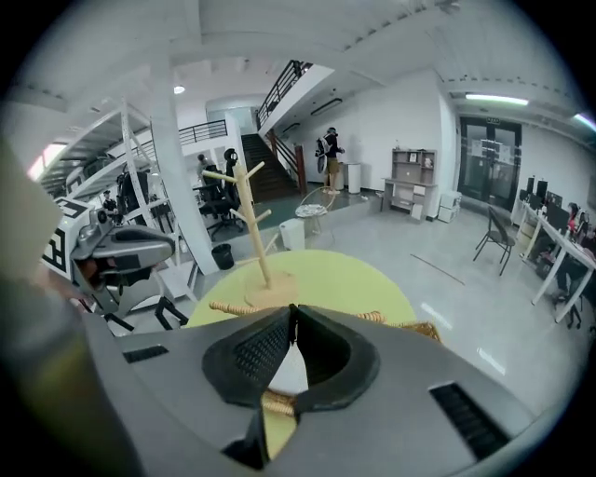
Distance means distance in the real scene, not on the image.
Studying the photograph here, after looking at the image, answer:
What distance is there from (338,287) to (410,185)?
271.2 centimetres

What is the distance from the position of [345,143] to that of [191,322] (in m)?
4.43

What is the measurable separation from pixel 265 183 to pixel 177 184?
302.7 cm

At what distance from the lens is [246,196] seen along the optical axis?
28.5 cm

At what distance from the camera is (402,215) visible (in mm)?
2466

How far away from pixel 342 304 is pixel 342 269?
0.451 ft

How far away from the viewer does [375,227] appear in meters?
2.21

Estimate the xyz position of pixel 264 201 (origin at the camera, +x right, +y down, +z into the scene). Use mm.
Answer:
(-813, -854, 3434)

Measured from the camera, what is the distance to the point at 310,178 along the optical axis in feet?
17.95

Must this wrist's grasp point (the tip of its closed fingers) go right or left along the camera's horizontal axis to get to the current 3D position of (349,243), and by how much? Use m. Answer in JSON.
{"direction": "right", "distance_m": 0.745}

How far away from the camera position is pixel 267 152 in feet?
15.60

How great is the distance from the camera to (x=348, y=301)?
34.7 centimetres

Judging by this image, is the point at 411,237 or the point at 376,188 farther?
the point at 376,188

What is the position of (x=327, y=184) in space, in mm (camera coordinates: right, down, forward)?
(830, -1397, 3697)

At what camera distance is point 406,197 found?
2445mm

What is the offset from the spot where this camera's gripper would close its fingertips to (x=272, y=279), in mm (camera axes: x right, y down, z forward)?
(-75, 91, 343)

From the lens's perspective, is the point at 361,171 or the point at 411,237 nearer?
the point at 411,237

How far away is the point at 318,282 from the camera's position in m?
0.42

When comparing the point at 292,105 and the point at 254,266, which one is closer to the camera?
the point at 254,266

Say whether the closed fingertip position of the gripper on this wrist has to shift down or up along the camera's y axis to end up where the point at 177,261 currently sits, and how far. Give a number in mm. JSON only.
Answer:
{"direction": "down", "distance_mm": 203}

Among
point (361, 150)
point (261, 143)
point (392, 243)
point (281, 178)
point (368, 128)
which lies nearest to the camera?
point (392, 243)

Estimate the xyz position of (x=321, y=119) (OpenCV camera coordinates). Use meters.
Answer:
(0.780, -3.686, 3.686)

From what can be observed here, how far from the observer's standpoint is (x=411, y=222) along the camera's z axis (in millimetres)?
2186

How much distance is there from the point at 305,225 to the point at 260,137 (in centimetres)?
520.0

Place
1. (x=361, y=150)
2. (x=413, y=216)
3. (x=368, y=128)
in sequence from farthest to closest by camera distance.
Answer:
(x=361, y=150), (x=368, y=128), (x=413, y=216)

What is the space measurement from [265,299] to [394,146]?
11.481 ft

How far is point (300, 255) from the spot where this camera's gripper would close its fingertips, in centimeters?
45.4
